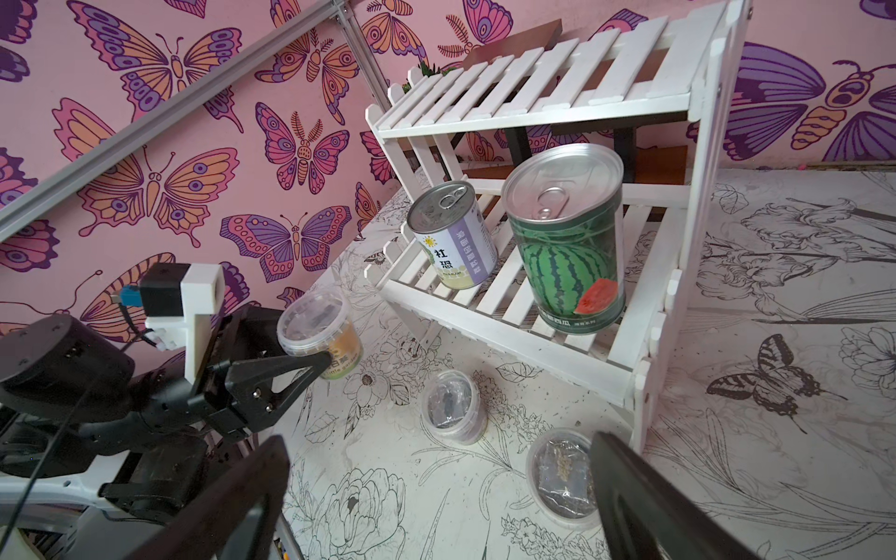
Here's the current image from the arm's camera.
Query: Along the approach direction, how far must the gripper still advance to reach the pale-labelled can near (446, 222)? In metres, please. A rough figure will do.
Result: around 0.22 m
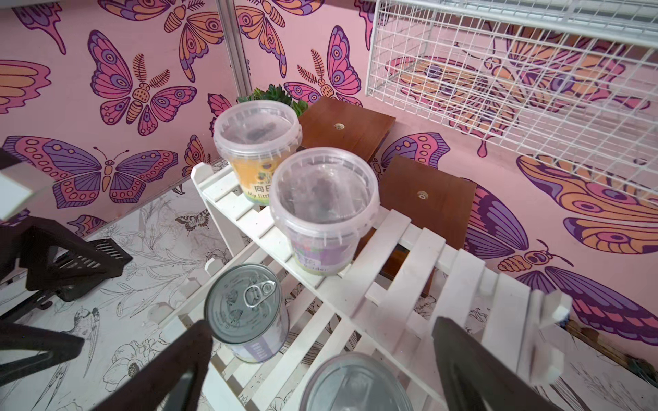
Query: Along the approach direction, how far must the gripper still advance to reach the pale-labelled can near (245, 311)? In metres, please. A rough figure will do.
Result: around 0.09 m
